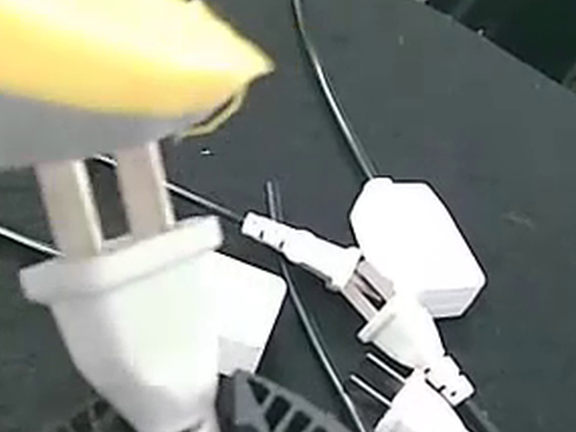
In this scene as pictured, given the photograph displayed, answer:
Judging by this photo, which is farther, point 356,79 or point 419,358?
point 356,79

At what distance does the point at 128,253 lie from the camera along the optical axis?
10.8 cm

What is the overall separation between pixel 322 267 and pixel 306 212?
0.122 feet

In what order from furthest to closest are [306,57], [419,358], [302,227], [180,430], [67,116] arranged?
1. [306,57]
2. [302,227]
3. [419,358]
4. [180,430]
5. [67,116]

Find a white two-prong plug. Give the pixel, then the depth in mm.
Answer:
[146, 338], 111 mm

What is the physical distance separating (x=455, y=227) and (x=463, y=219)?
33 millimetres

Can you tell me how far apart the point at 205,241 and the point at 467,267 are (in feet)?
0.651

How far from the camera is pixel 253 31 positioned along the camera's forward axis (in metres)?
0.380

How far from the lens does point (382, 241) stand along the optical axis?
0.995 ft

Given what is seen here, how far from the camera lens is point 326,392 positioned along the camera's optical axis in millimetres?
272

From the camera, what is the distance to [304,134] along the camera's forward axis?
34.7 centimetres

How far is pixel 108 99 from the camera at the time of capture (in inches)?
3.02

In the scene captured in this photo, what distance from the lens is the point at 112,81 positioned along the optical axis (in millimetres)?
76

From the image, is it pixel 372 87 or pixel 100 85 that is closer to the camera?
pixel 100 85

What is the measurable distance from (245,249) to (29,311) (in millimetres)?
74

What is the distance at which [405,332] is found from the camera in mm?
281

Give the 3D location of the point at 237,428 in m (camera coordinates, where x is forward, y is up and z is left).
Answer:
(0.118, -0.028, 0.007)

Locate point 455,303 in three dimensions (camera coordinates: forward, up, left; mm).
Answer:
(303, -29, -55)
